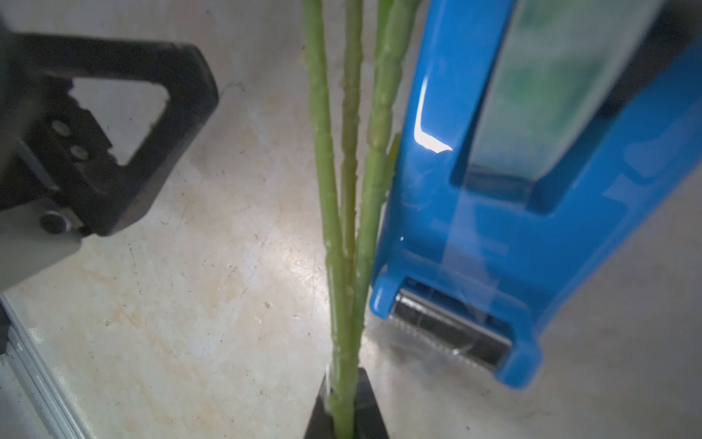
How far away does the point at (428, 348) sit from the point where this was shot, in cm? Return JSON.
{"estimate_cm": 10.1}
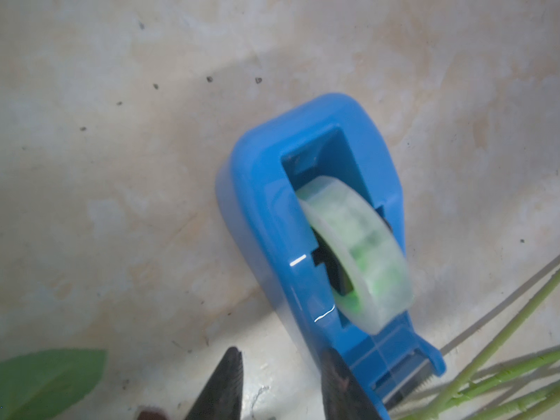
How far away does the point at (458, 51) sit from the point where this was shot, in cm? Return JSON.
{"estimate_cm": 14.8}
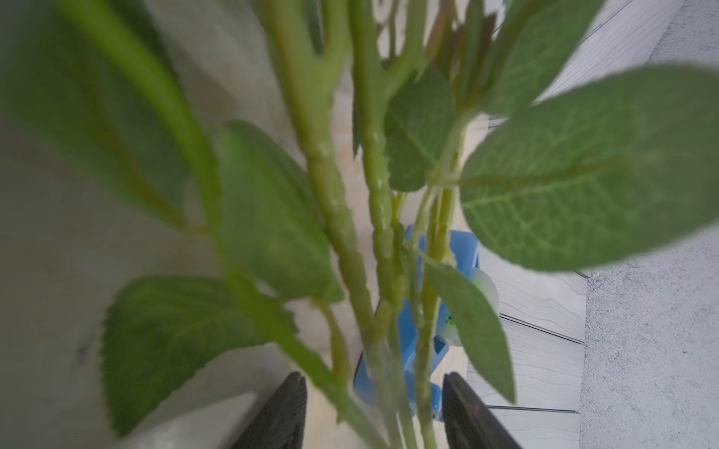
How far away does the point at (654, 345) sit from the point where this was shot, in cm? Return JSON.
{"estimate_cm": 45.0}
